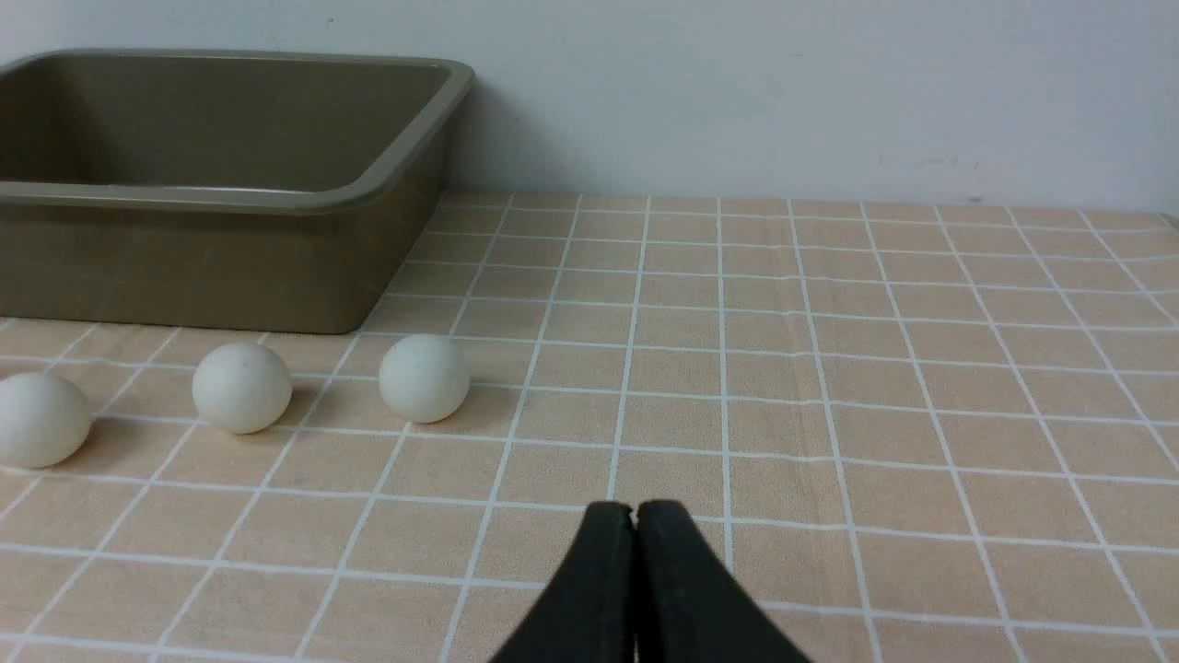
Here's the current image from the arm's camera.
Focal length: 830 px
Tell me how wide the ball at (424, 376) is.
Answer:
The real width of the ball at (424, 376) is roughly 1.6 in.
